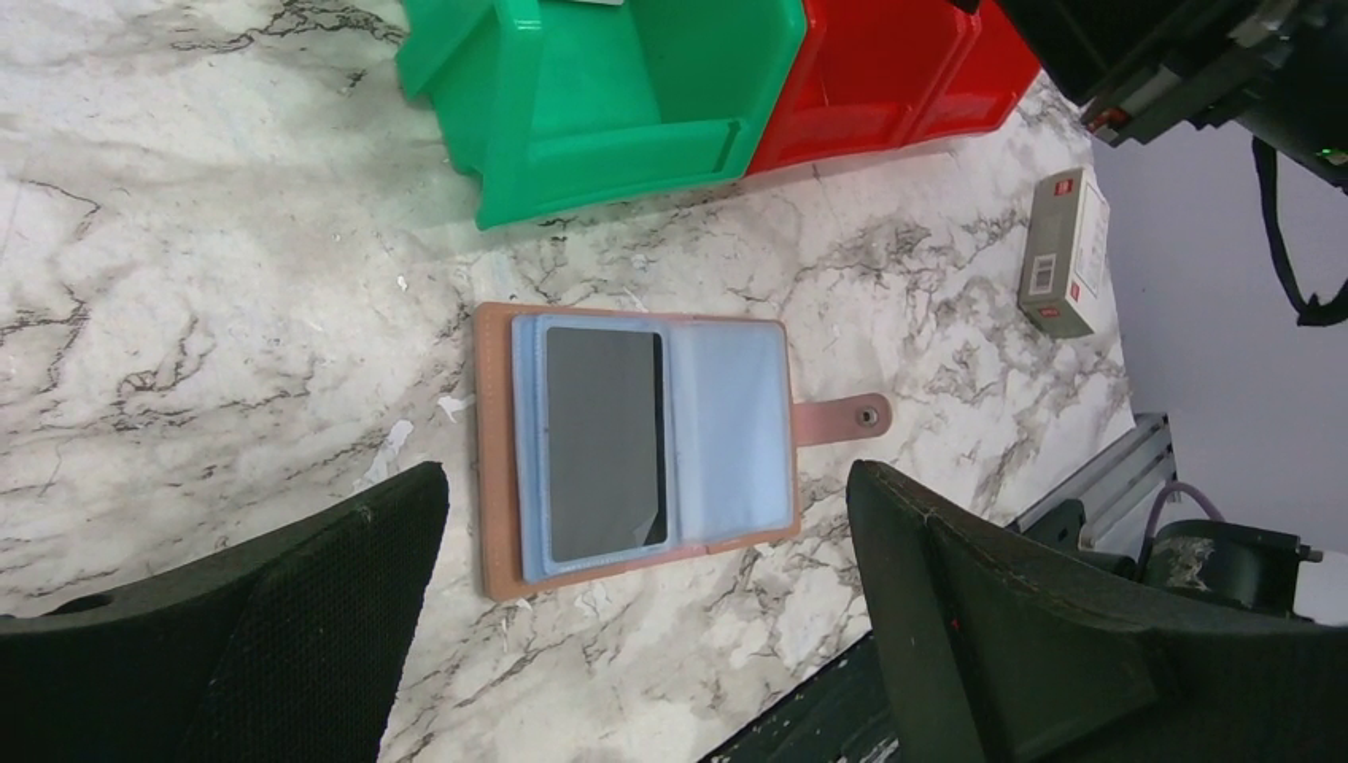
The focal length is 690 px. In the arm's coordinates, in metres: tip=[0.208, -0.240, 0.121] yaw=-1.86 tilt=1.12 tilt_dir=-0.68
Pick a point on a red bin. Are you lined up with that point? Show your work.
Red bin: pixel (914, 70)
Spot straight below the gripper: (453, 470)
Gap right in the picture: about 0.201 m
Gap up in the picture: about 0.192 m
Picture right, in the arm's axes = (cos(yaw), sin(yaw)) = (cos(-1.86), sin(-1.86)) = (-0.285, -0.958)
Picture up, in the arm's axes = (-sin(yaw), cos(yaw)) = (0.958, -0.285)
Move = gap right * picture right + gap up * picture up = 0.201 * (-0.285, -0.958) + 0.192 * (0.958, -0.285) = (0.127, -0.247) m
Target = tip + move = (0.208, -0.240) + (0.127, -0.247) = (0.335, -0.487) m
Length of the move = sqrt(0.127^2 + (-0.247)^2) = 0.278 m
Lined up (within 0.02 m)? 0.278 >= 0.02, so no
